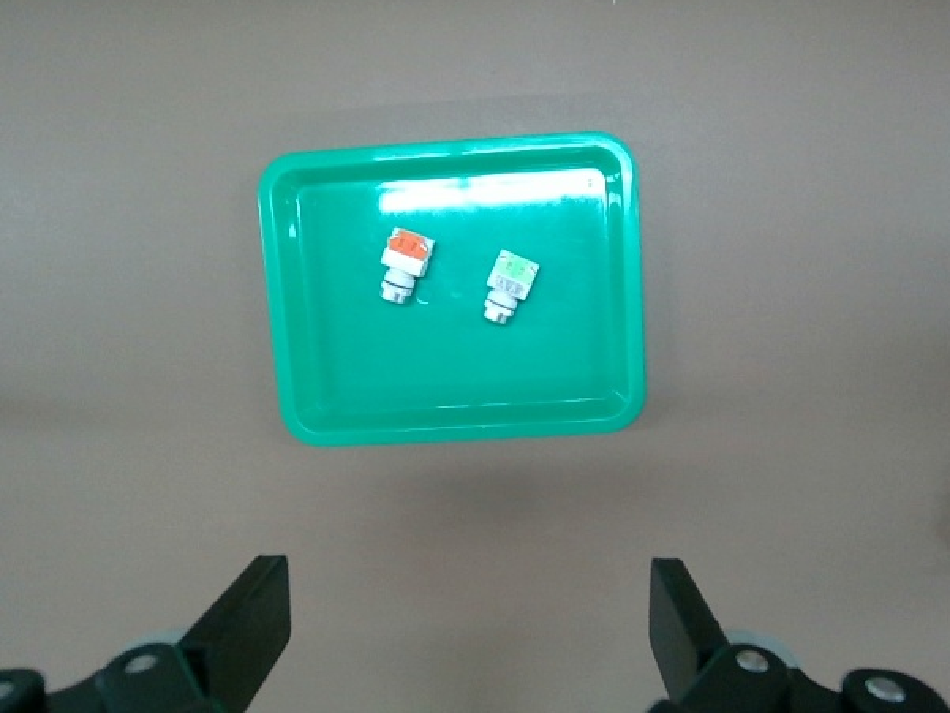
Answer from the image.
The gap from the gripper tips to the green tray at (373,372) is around 43.5 cm.
